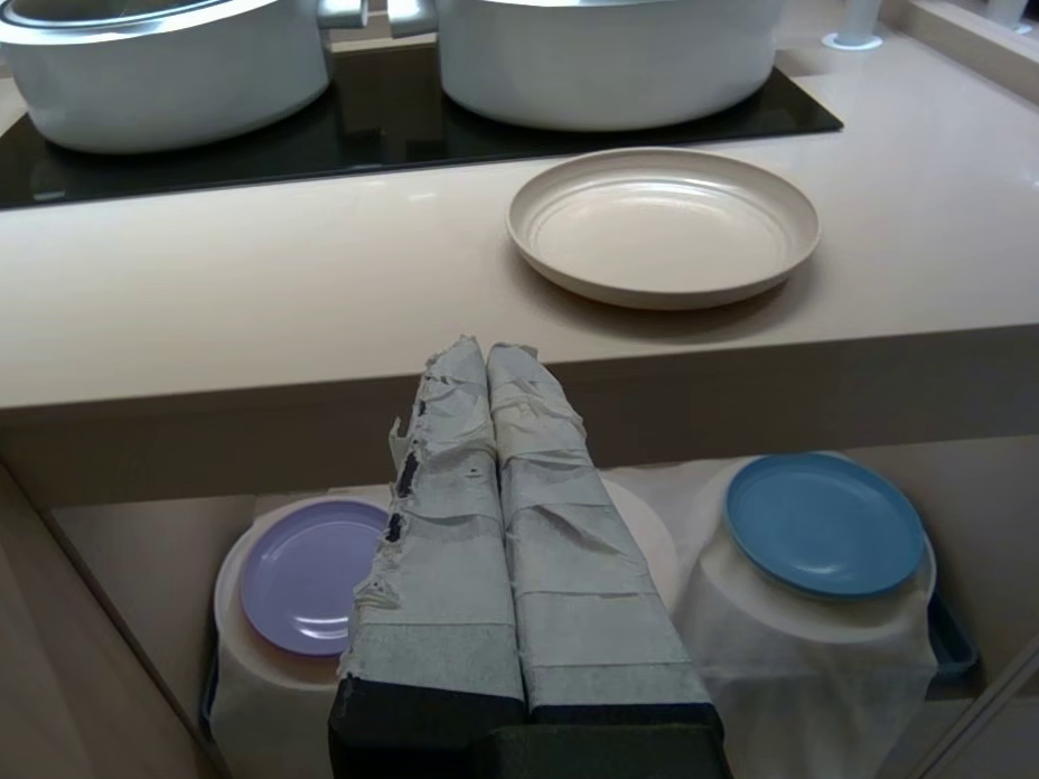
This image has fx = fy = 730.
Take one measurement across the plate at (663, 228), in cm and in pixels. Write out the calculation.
True size ≈ 19.8 cm
Opposite edges: (508, 228), (818, 228)
Apparent size = 818 - 508 = 310 px
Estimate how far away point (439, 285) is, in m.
0.489
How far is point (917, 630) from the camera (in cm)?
71.9
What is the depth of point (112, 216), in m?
0.609
